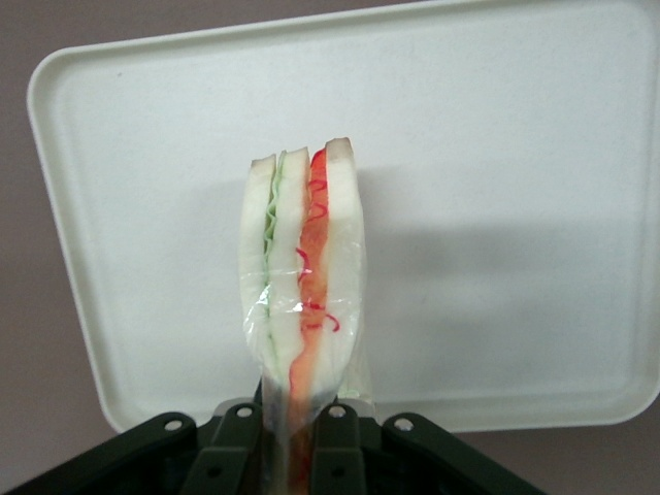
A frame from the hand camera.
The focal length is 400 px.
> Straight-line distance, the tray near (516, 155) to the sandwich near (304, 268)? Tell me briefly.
The sandwich near (304, 268) lies at a distance from the tray near (516, 155) of about 16.9 cm.
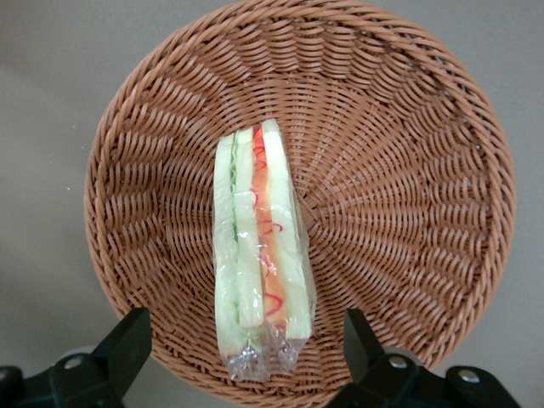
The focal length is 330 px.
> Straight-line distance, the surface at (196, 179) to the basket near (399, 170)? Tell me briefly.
The basket near (399, 170) lies at a distance from the surface at (196, 179) of about 16.1 cm.
